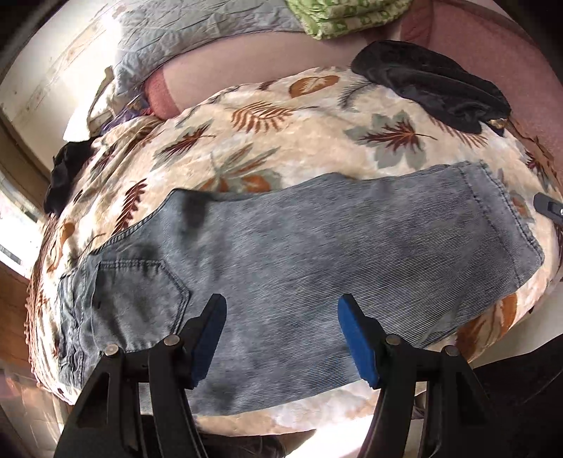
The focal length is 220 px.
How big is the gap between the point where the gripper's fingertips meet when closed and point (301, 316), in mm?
38

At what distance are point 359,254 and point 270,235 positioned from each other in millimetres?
81

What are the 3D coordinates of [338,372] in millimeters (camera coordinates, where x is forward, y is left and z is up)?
(133, -42, -95)

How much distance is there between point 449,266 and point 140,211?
0.412 meters

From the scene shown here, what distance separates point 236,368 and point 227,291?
0.067 m

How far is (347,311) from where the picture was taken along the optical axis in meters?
0.103

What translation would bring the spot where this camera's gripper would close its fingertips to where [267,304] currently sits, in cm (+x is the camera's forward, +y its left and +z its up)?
(3.7, 1.0, -1.5)

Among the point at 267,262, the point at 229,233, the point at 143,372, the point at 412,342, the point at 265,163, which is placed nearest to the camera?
the point at 143,372

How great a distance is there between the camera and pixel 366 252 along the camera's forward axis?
167 mm

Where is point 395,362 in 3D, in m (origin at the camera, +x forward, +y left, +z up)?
(0.061, -0.041, -0.043)

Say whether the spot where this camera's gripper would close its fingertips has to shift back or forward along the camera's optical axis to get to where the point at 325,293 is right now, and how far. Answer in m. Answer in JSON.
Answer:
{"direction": "forward", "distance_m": 0.030}

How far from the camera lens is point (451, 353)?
0.189 feet

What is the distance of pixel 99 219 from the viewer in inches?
12.14

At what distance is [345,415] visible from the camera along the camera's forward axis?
0.137 m

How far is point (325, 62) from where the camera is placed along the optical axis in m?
0.460

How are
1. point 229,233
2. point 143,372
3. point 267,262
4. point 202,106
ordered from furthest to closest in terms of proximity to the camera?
point 202,106, point 229,233, point 267,262, point 143,372

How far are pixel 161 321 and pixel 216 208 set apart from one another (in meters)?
0.137

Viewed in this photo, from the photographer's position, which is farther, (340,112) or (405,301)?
(340,112)

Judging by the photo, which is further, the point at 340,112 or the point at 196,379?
the point at 340,112

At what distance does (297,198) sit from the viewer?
0.688 ft

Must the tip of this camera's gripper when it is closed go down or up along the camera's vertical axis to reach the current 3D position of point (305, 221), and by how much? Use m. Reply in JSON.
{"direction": "up", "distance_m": 0.054}

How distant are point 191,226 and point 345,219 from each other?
0.160m

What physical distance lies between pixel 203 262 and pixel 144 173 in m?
0.303

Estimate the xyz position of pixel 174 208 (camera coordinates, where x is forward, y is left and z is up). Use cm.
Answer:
(22.6, 12.3, 3.9)

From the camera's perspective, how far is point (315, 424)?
0.139m

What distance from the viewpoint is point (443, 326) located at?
0.425 ft

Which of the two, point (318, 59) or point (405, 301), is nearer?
point (405, 301)
